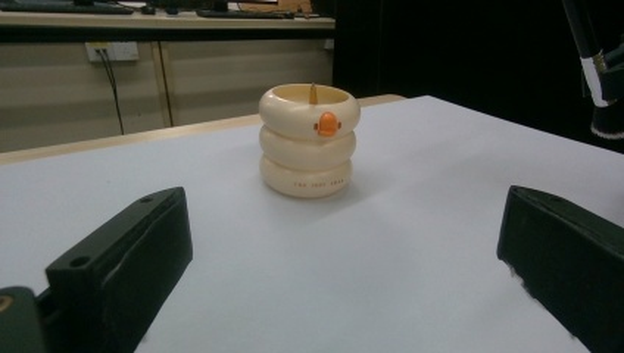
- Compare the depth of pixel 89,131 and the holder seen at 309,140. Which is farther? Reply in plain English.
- Depth comparison of pixel 89,131 and the holder seen at 309,140: the farther is pixel 89,131.
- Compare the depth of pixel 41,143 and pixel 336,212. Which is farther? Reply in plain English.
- Depth comparison of pixel 41,143 and pixel 336,212: the farther is pixel 41,143.
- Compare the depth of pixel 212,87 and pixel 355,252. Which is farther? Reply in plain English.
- Depth comparison of pixel 212,87 and pixel 355,252: the farther is pixel 212,87.
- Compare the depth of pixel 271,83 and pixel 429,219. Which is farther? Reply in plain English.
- Depth comparison of pixel 271,83 and pixel 429,219: the farther is pixel 271,83.
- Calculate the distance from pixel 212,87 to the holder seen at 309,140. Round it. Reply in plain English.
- The distance separating pixel 212,87 and the holder seen at 309,140 is roughly 140 centimeters.
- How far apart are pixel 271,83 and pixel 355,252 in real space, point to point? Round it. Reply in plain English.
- The direct distance between pixel 271,83 and pixel 355,252 works out to 158 centimeters.
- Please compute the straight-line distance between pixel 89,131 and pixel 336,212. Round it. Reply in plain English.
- The segment joining pixel 89,131 and pixel 336,212 has a length of 136 centimeters.
